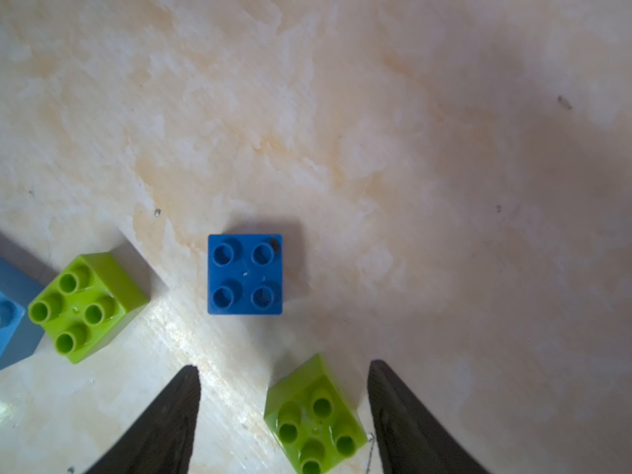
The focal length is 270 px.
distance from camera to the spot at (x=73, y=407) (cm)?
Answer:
I'd say 11.9 cm.
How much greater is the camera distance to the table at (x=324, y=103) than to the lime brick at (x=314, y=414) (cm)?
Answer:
2.7 cm more distance.
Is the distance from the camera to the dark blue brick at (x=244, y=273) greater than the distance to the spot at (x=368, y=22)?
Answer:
no
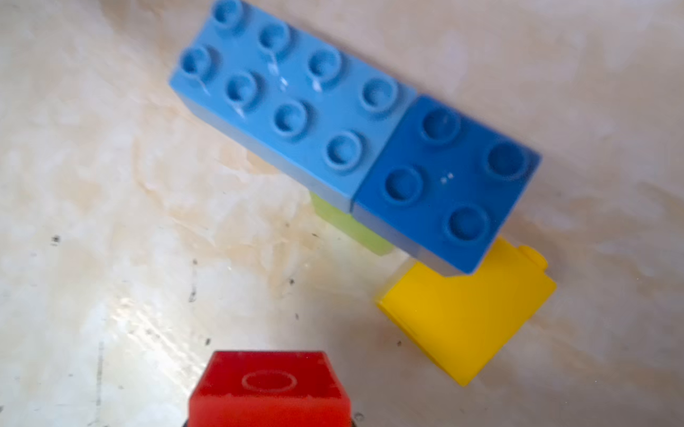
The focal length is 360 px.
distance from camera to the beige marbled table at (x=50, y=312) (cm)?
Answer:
I'd say 14.0 cm.
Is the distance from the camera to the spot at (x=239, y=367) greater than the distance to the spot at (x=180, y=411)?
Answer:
no
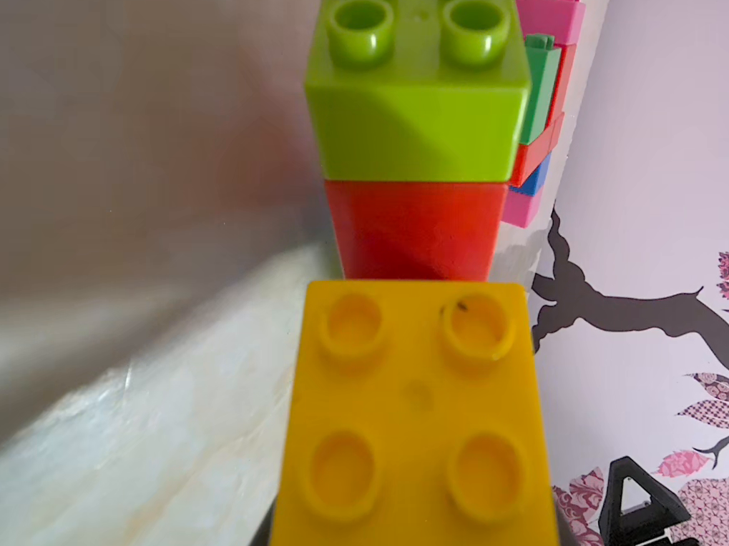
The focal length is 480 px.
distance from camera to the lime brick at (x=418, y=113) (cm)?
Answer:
I'd say 6.9 cm.
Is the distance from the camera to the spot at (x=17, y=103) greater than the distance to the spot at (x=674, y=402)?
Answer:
no
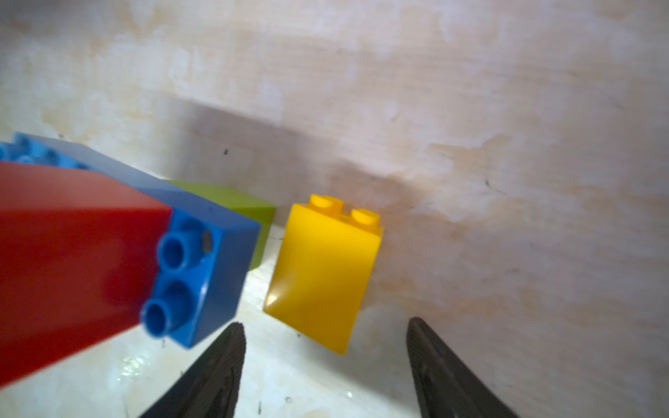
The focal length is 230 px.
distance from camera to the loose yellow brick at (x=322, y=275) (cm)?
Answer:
I'd say 7.9 cm.
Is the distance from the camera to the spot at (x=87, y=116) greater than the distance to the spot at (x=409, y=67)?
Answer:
yes
